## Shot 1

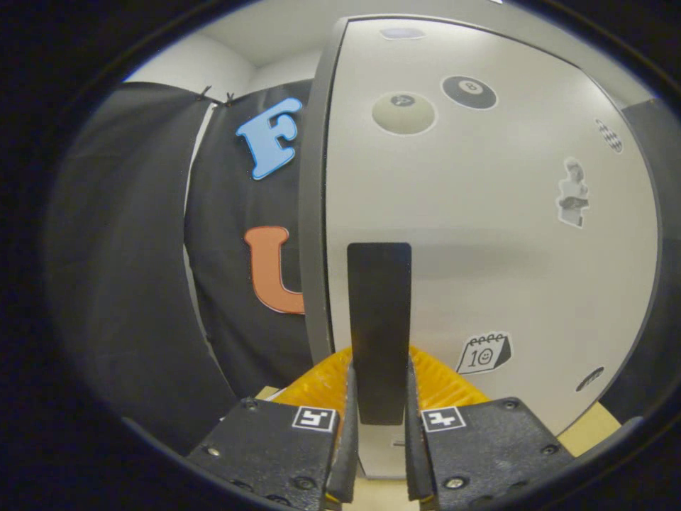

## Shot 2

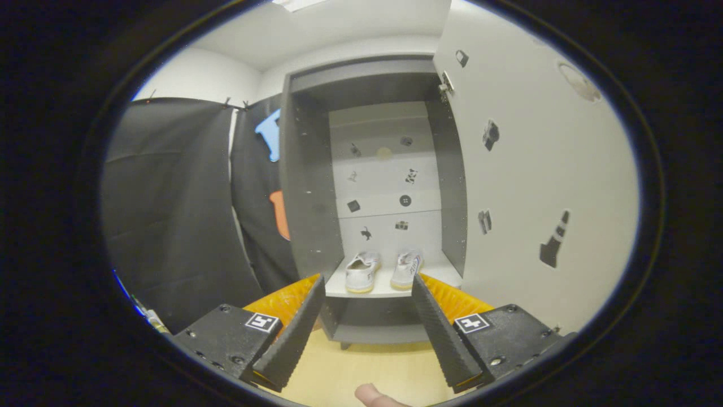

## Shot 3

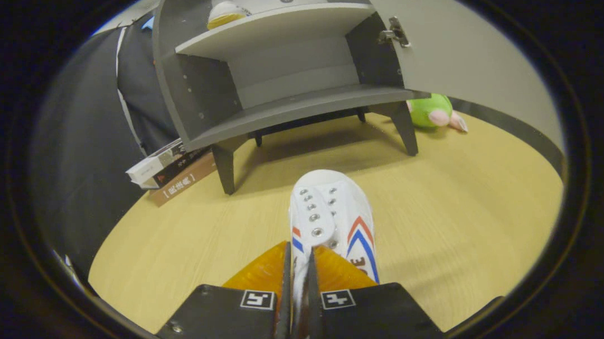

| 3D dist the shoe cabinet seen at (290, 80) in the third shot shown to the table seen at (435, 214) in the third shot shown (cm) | 43.4 |
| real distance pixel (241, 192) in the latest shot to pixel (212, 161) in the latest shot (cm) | 18.9 |
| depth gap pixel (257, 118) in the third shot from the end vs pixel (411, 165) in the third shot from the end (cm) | 61.4 |
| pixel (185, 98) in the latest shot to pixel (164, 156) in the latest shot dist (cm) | 21.0 |
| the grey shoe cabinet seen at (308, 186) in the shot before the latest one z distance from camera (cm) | 41.9 |
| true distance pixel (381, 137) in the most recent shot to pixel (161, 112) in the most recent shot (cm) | 86.9 |
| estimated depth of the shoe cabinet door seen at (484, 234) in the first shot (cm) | 12.2 |
